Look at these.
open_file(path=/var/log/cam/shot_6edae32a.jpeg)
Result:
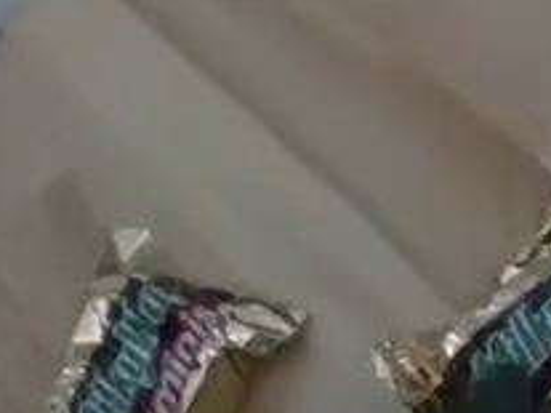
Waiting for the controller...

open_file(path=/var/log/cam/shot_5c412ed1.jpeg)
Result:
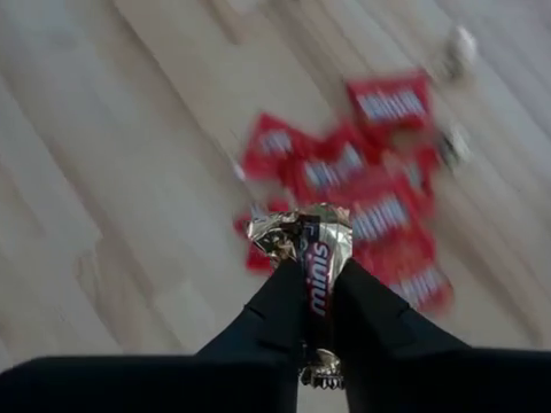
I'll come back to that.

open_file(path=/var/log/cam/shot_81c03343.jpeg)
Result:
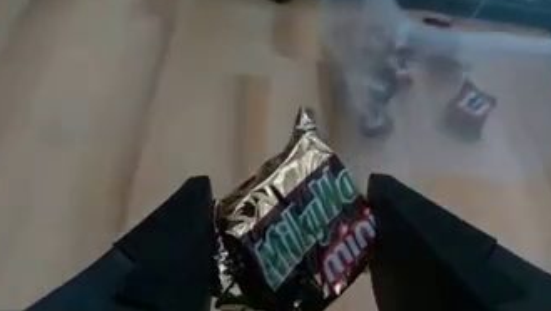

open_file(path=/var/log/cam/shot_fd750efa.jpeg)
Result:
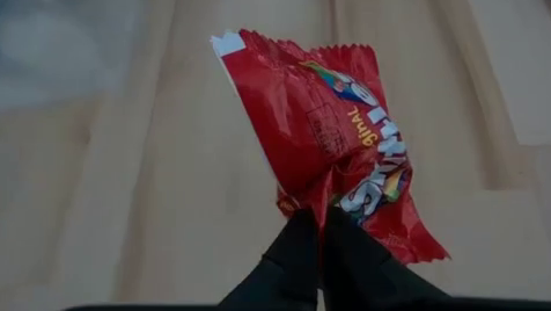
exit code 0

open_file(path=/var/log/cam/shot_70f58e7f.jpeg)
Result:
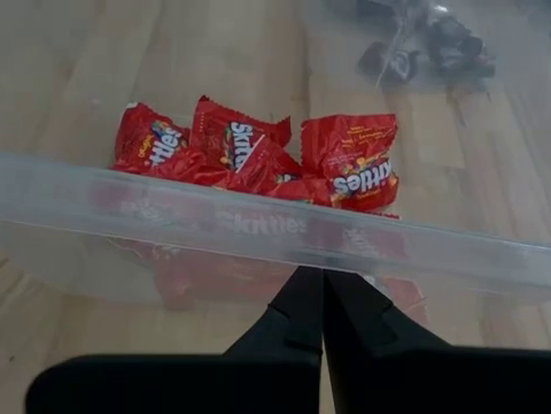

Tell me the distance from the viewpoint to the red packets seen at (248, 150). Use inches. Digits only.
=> 9.7
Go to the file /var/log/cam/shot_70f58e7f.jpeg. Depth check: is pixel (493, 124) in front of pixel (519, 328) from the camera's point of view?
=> No
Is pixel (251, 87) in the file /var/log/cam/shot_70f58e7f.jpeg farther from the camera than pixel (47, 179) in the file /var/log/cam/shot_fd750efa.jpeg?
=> Yes
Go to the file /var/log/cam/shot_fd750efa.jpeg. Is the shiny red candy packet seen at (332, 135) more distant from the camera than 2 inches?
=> Yes
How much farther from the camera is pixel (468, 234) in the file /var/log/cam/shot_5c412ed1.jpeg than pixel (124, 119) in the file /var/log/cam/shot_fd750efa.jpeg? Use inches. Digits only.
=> 2.5
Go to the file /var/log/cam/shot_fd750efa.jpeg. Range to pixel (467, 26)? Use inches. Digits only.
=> 10.1
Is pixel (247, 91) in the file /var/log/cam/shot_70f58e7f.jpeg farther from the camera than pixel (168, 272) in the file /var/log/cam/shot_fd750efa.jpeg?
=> Yes
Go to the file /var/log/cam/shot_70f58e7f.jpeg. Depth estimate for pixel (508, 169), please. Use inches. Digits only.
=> 12.7
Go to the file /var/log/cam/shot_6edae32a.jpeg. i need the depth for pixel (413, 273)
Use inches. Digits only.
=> 5.3
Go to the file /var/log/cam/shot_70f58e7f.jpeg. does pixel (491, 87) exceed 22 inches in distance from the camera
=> No
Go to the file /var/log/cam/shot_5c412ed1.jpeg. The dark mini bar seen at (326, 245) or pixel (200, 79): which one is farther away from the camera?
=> pixel (200, 79)
